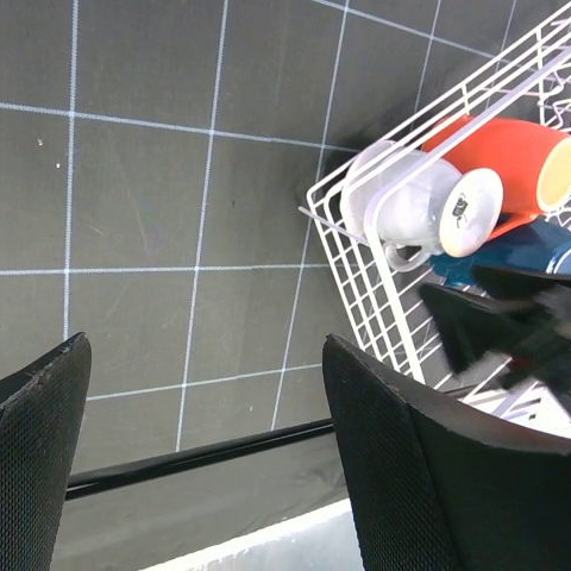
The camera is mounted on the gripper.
Question: To list the white mug at (446, 211) after the blue mug at (539, 246) when naming things across the image from one edge to the other, which edge, right or left, do you begin at?
Answer: right

Question: Turning the image 90 degrees clockwise, in which half would the blue mug at (539, 246) land, bottom or top?
Answer: bottom

Question: Sliding a ruler held flat across the picture from its top edge downward, which of the orange mug at (537, 159) or the blue mug at (539, 246) does the ruler reach first?
Answer: the orange mug

Question: To grab the white mug at (446, 211), should the gripper head left or right in the camera's view?
Answer: right

Question: Would lifting the dish rack at (537, 80) straight up in the picture leave it on the left side of the image?
Answer: no

